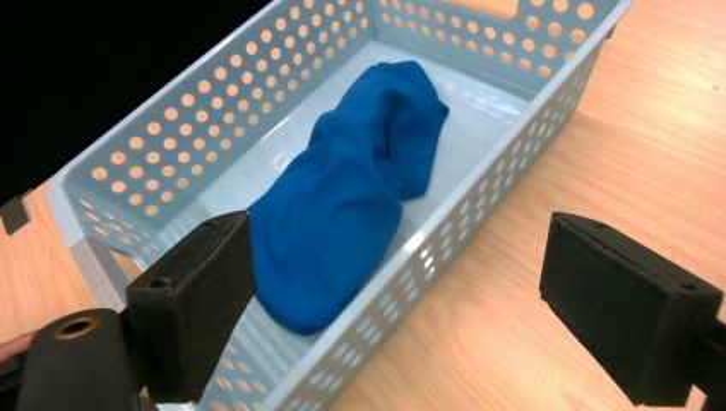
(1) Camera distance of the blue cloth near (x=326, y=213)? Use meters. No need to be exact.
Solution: Somewhere near 0.21 m.
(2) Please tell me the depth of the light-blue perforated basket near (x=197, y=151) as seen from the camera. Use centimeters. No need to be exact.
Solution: 28 cm.
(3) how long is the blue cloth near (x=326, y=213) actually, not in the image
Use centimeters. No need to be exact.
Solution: Roughly 20 cm.
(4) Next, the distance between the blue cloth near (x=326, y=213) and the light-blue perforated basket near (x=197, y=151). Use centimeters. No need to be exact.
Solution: I'd say 13 cm.
